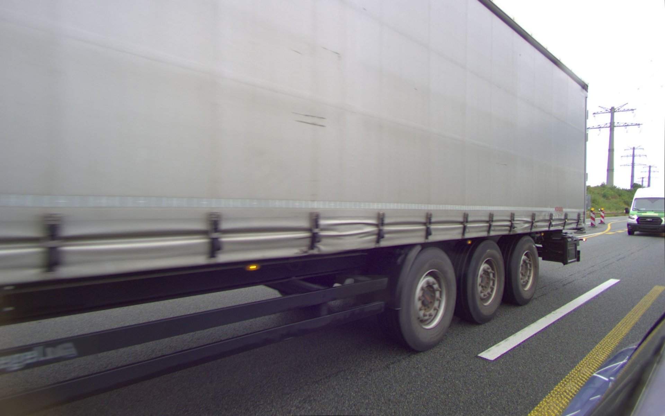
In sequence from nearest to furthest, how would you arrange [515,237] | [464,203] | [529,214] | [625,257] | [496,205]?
1. [464,203]
2. [496,205]
3. [515,237]
4. [529,214]
5. [625,257]

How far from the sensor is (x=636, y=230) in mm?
19213

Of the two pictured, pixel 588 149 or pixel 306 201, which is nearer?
pixel 306 201

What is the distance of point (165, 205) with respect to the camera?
1.81 meters

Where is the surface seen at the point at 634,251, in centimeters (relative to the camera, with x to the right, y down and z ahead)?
(1001, 150, 1124)

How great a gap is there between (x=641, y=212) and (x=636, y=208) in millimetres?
772

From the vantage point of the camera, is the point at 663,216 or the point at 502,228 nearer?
the point at 502,228

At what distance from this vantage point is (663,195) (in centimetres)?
1906

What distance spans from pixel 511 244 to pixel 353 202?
11.5ft

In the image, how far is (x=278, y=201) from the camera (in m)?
2.19

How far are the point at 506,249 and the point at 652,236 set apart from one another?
18.7 metres

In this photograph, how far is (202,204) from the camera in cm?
191

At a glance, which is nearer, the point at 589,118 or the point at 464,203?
the point at 464,203

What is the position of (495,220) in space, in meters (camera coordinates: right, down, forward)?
(2.12, 0.20, 4.34)

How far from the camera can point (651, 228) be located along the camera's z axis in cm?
1829

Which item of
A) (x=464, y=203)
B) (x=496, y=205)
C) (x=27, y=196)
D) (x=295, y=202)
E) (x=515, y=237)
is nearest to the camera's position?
(x=27, y=196)

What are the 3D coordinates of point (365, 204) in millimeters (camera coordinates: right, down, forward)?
(292, 4, 2680)

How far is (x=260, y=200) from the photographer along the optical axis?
214 centimetres

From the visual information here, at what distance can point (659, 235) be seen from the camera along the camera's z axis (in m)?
18.0

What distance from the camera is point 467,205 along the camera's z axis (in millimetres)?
3841

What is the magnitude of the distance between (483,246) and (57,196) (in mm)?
4198

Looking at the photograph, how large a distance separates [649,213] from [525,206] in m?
19.7

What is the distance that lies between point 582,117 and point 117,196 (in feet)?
26.6
